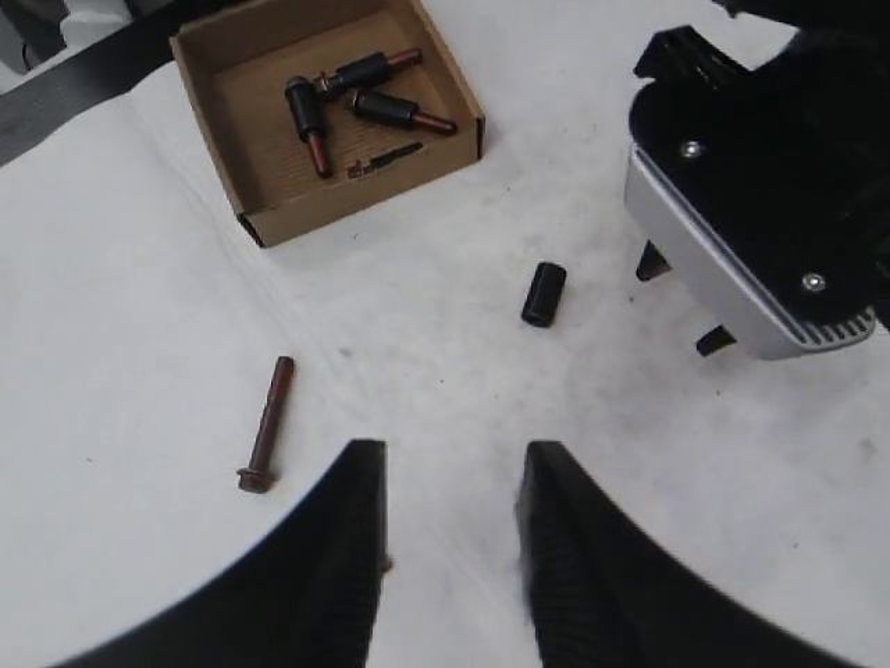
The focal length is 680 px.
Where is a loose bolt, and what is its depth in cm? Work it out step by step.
Location: (263, 426)
Opposite edges: (252, 491), (277, 360)
Size in the image = sqrt((277 - 252)^2 + (491 - 360)^2) = 133 px
Real size: about 7.2 cm
Distance from the camera = focal length * real size / size in the image = 680 * 7.2 / 133 = 36.8 cm
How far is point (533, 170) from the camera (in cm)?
43.2
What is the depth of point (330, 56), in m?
0.485
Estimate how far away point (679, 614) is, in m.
0.068
